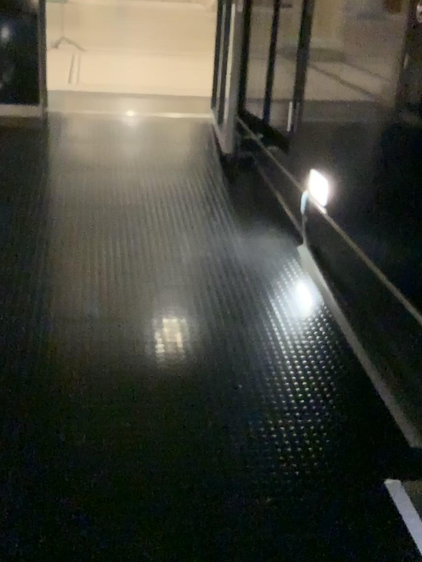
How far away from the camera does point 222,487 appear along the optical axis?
2231 mm

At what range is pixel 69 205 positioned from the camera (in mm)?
4107

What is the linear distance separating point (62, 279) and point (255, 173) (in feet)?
6.28

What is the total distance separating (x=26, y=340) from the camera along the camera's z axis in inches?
113

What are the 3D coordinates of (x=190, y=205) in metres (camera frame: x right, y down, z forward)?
(-0.11, -0.43, 4.29)

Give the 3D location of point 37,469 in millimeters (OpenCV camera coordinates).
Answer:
(-502, 543, 2245)

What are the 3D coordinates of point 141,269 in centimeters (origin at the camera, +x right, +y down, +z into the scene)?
(-32, -5, 347)

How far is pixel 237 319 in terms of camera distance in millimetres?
3122

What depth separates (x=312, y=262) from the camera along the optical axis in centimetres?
365

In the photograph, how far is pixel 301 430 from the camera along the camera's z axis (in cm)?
250

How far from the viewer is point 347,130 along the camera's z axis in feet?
11.5

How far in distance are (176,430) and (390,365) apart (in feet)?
2.80

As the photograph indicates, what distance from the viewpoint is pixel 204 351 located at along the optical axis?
2.89 metres

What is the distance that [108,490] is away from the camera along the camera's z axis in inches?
85.8
